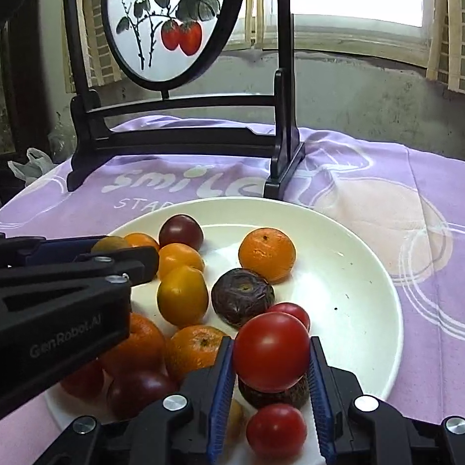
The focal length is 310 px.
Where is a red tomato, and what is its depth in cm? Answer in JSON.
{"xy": [271, 346], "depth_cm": 10.7}
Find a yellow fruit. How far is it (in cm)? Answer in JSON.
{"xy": [183, 294], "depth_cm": 19.4}
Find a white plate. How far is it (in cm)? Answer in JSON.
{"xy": [340, 282], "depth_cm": 23.8}
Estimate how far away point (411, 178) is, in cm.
35.1
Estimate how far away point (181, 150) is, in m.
0.404
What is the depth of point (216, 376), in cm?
9.4
